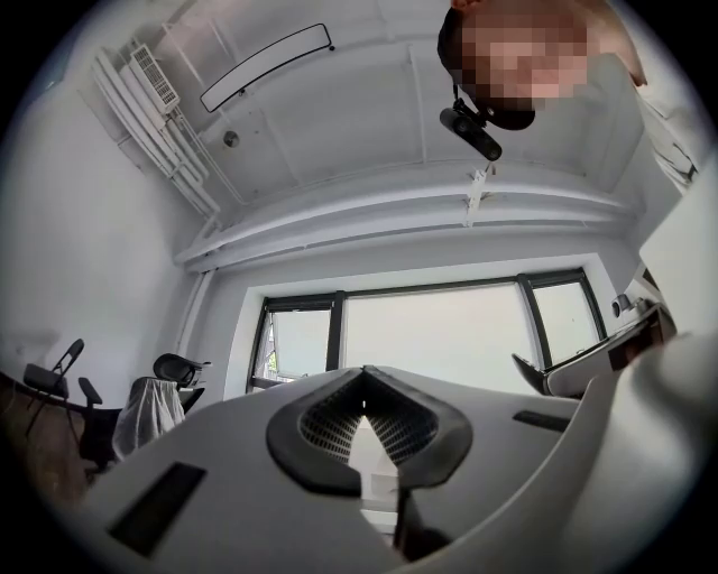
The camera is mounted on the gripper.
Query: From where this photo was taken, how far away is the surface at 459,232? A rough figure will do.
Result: 4 ft
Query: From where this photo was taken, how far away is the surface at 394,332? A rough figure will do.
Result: 4 ft
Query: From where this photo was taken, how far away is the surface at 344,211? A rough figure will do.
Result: 4 ft
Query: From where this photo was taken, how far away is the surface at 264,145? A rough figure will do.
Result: 5 ft
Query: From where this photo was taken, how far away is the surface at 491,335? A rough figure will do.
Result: 4 ft
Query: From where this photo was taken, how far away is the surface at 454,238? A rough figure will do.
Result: 4 ft
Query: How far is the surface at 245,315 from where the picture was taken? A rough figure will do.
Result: 5 ft
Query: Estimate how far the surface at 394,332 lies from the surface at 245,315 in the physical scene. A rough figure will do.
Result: 5 ft
